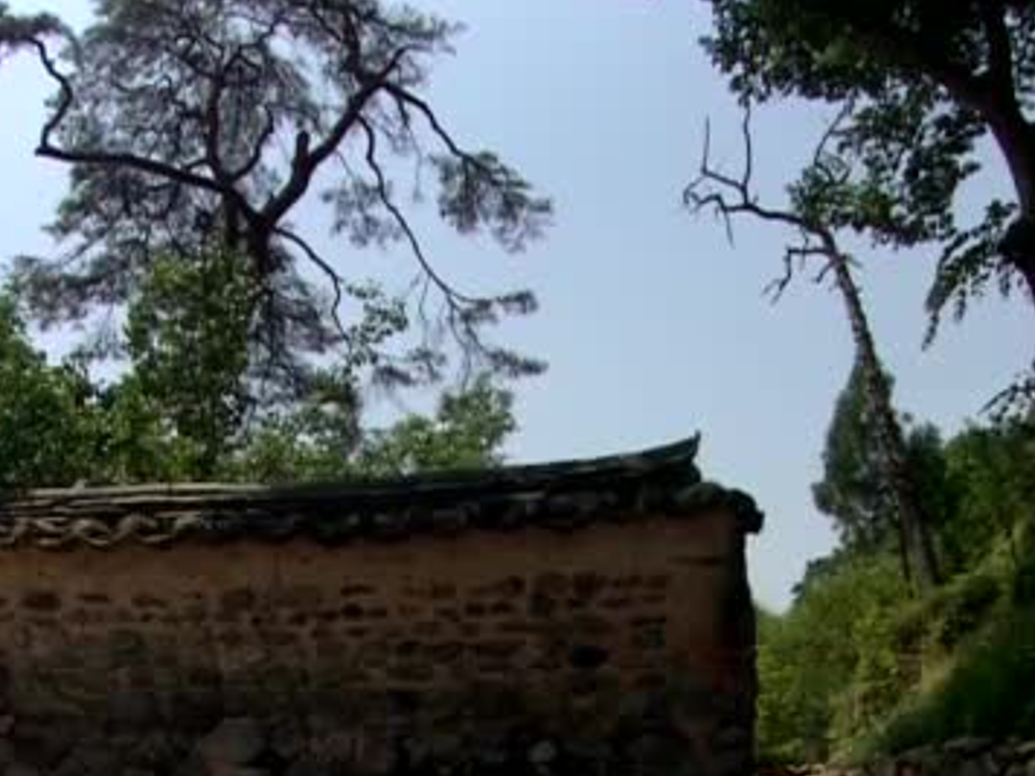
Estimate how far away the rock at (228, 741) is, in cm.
766.4
